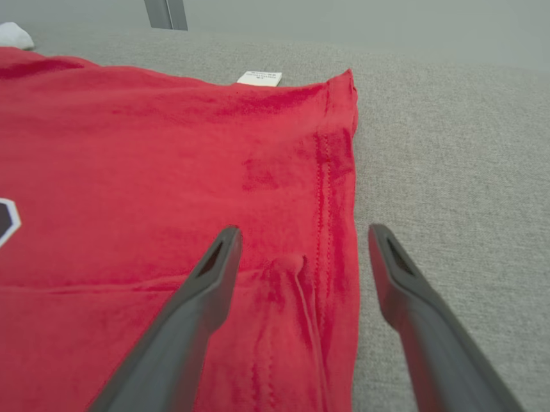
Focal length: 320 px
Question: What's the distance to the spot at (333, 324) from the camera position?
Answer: 10.9cm

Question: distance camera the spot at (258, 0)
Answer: 57.5cm

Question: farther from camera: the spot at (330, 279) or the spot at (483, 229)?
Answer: the spot at (483, 229)

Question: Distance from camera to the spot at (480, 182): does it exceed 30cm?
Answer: no

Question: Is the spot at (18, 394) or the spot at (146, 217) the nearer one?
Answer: the spot at (18, 394)

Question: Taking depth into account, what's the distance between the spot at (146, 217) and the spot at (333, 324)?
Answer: 9.2cm

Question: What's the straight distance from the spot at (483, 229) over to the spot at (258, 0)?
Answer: 59.0cm

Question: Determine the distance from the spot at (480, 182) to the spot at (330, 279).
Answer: 11.2cm

